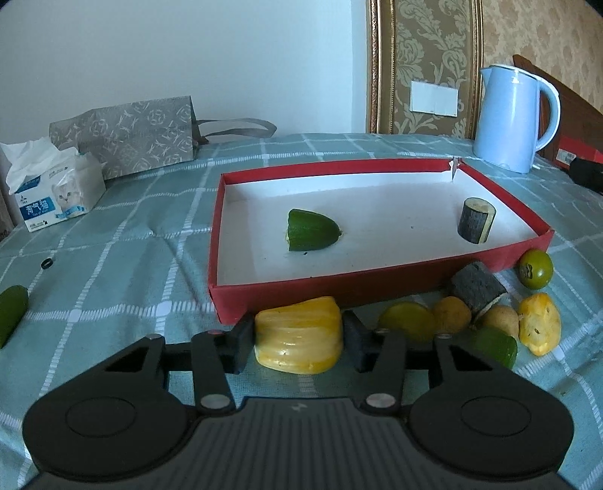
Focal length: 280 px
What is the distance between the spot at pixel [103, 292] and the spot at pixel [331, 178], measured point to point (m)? Approx. 0.272 metres.
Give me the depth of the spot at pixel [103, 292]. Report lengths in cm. Approx. 19.4 centimetres.
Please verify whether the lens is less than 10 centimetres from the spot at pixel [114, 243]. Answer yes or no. No.
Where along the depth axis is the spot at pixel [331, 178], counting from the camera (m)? Approx. 0.330 metres.
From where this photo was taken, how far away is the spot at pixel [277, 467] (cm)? Approx. 4.0 centimetres.
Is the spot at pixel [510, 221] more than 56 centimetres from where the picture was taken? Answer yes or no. No.
